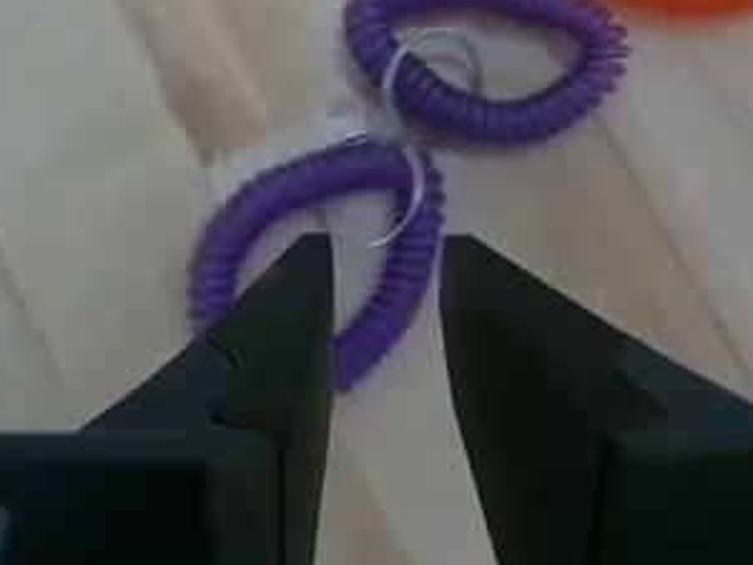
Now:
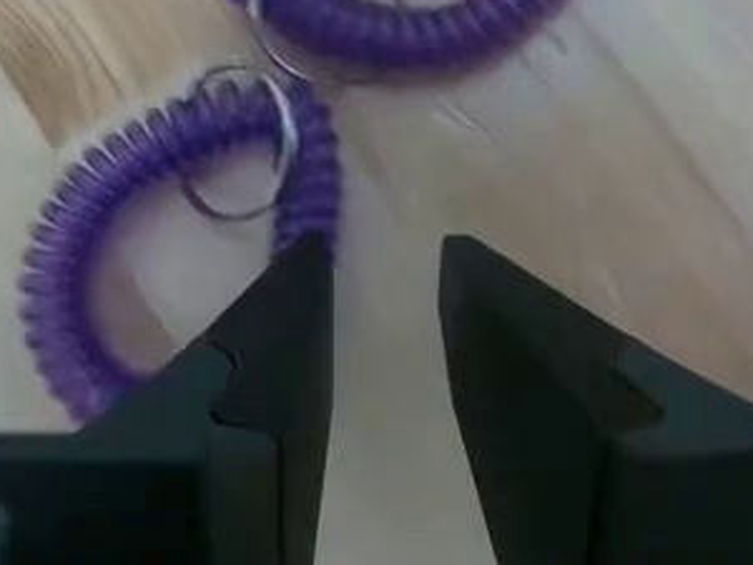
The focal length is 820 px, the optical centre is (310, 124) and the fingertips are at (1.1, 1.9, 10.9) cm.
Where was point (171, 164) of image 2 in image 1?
[311, 200]
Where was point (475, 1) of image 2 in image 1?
[540, 101]
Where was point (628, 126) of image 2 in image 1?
[626, 201]
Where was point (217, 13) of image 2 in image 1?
[345, 83]
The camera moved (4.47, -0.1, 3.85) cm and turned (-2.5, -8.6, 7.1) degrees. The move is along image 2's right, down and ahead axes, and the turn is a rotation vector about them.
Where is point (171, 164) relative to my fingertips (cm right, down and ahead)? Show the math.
Same point in image 1: (311, 200)
Lens distortion: small
With the camera's turn undone = (311, 200) rotated by (2.5, 8.6, -7.1) degrees = (442, 156)
Parallax in x = 442 - 171 = 271 px
Pixels from centre = 442 - 310 = 132 px
Depth = (focal length · move right - pixels from centre · move ahead) / parallax = (820 · 4.47 - 132 · 3.85) / 271 = (3665.4 - 508.2) / 271 = 3157.2 / 271 = 11.7 cm
Right of the camera = (x - centre x) · depth / focal length = (171 - 310) · 11.7 / 820 = -2.0 cm
Down from the camera = (y - centre y) · depth / focal length = (164 - 124) · 11.7 / 820 = 0.6 cm
From the fingertips = (right, down, depth) - fingertips = (-2.0, 0.6, 11.7) - (1.1, 1.9, 10.9) = (-3.1, -1.3, 0.8) cm
Would the fingertips close on that exact spot? maybe
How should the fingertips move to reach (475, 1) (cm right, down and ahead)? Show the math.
Same point in image 1: (540, 101)
Lens distortion: small
With the camera's turn undone = (540, 101) rotated by (2.5, 8.6, -7.1) degrees = (673, 25)
Parallax in x = 673 - 475 = 198 px
Pixels from centre = 673 - 310 = 363 px
Depth = (focal length · move right - pixels from centre · move ahead) / parallax = (820 · 4.47 - 363 · 3.85) / 198 = (3665.4 - 1397.55) / 198 = 2267.85 / 198 = 11.5 cm
Right of the camera = (x - centre x) · depth / focal length = (475 - 310) · 11.5 / 820 = 2.3 cm
Down from the camera = (y - centre y) · depth / focal length = (1 - 124) · 11.5 / 820 = -1.7 cm
From the fingertips = (right, down, depth) - fingertips = (2.3, -1.7, 11.5) - (1.1, 1.9, 10.9) = (1.2, -3.6, 0.6) cm
Would the fingertips close on that exact spot? no
